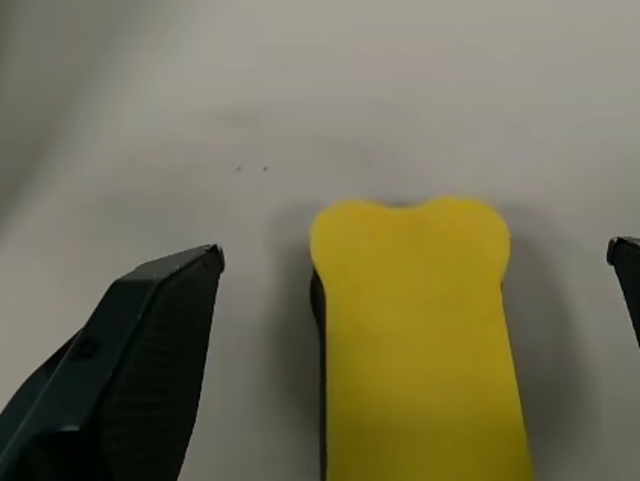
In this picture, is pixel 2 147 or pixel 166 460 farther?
pixel 2 147

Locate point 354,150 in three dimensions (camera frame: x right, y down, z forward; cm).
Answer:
(0.8, -2.0, 13.1)

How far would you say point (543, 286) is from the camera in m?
0.118

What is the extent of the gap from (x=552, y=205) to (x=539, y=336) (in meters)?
0.029

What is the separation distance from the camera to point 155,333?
75mm

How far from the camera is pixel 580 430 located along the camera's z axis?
10.5cm

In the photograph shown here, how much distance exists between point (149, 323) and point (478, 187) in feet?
0.261

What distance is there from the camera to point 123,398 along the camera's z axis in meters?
0.067

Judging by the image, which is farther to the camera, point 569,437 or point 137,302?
point 569,437

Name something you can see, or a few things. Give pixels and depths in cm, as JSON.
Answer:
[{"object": "small yellow eraser block", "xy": [416, 378], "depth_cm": 9.7}]

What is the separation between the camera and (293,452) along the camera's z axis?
4.21 inches

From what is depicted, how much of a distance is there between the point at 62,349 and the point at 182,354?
1.7cm

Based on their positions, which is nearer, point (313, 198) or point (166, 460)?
point (166, 460)

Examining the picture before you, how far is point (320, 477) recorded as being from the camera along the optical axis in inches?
4.04

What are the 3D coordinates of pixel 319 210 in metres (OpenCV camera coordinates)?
(0.000, -0.006, 0.125)

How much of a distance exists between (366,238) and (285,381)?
3.0 cm

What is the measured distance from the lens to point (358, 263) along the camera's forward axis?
0.106 metres

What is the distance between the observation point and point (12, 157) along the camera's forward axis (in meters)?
0.128
